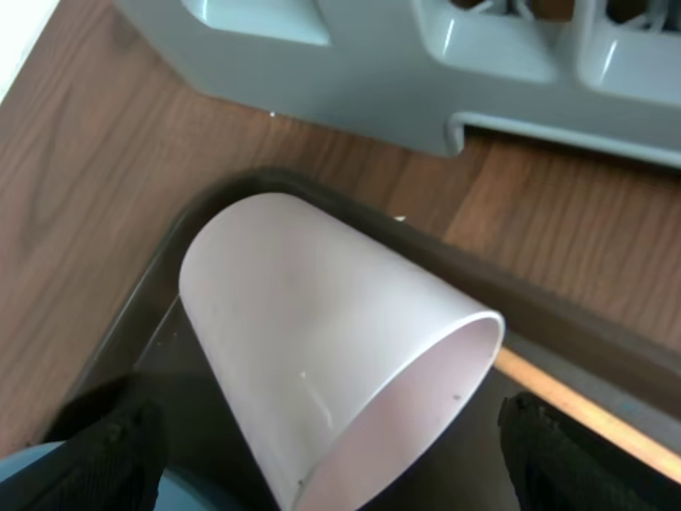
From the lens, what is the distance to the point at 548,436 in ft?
0.253

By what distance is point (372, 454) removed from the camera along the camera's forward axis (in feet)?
0.492

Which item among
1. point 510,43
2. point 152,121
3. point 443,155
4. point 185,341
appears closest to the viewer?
point 510,43

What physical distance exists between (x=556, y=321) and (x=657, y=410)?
3.6 centimetres

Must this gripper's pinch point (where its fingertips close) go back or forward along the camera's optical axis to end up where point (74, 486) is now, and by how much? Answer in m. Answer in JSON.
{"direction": "back", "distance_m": 0.032}

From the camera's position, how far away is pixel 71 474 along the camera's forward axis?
6.2 cm

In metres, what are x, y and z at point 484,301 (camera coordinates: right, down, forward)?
(0.051, 0.016, 0.163)

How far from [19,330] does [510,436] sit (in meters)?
0.263

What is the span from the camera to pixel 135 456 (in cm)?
8.1

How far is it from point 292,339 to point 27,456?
0.119 meters

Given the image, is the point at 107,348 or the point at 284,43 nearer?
the point at 284,43

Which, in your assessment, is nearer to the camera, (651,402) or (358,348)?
(358,348)

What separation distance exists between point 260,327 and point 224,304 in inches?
0.69

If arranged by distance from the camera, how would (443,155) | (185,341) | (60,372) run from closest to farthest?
(443,155) < (185,341) < (60,372)

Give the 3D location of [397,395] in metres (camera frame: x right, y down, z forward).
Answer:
(0.019, 0.047, 0.154)

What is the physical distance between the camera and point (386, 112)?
171 mm

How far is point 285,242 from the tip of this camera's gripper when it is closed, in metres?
0.052

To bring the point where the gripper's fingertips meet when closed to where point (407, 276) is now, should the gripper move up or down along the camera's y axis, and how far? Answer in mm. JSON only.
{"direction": "up", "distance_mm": 29}

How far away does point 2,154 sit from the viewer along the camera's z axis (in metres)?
0.302

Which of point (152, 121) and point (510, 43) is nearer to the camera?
point (510, 43)

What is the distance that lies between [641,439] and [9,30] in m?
0.419

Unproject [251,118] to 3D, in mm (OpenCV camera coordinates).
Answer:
(-44, -68, 229)

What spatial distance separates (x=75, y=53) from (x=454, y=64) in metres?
0.285

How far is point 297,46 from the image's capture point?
0.154 m

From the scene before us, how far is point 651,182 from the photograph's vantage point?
0.155 m

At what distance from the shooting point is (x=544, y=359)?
5.89 inches

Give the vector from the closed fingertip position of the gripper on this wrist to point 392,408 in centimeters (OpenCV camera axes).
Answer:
(2.0, 1.7, 5.9)
